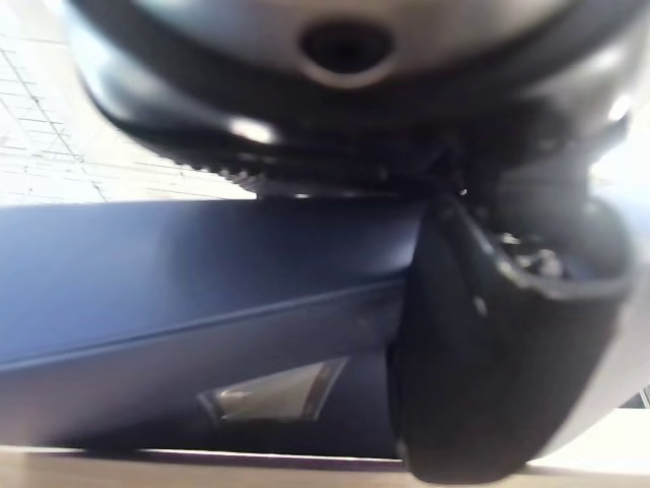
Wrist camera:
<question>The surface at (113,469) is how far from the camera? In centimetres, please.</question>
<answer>9.3 cm.</answer>
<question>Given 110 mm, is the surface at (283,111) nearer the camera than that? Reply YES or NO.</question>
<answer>YES.</answer>
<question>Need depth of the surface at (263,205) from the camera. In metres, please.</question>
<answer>0.062 m.</answer>
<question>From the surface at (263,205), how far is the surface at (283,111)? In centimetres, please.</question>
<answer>2.0 cm.</answer>
